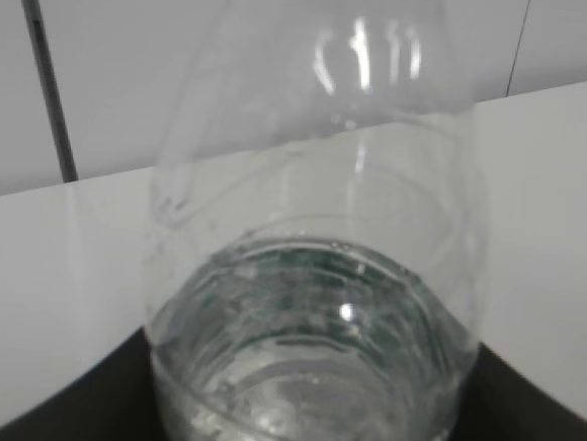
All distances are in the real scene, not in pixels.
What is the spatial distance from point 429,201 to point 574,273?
90 millimetres

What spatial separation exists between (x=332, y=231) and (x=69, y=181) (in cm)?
17.5

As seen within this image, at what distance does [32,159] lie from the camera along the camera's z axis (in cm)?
30.7

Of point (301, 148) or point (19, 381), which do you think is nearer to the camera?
point (19, 381)

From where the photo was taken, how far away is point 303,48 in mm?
360

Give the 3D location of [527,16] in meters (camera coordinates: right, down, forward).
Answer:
(0.216, -0.187, 0.451)

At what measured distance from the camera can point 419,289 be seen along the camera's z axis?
0.244m

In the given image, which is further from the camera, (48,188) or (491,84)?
(491,84)

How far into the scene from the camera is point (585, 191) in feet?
1.056

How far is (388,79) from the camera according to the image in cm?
41.6

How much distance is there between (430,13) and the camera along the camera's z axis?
1.304ft

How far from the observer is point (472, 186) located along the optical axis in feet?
1.073

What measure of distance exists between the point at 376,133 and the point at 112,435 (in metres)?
0.354

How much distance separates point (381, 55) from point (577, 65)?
0.861 ft

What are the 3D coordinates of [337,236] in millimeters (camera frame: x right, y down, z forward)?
(25, 9, 279)

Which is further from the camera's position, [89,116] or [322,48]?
[322,48]

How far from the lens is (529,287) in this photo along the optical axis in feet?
0.791

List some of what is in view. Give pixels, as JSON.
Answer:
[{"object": "bottle", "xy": [314, 272]}]
